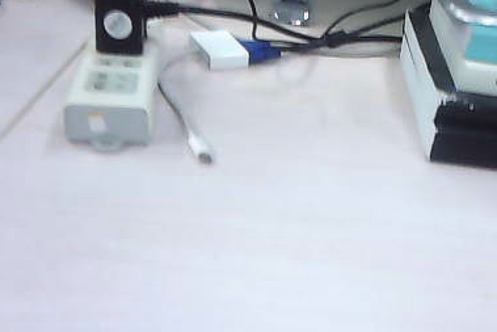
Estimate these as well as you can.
[request] What distance is the power strip near (108, 114) from the camera at?
A: 29 inches B: 9 inches C: 16 inches
[reply] C
[request] How much is the width of the power strip near (108, 114)?
A: 2 inches B: 6 inches C: 4 inches
[reply] A
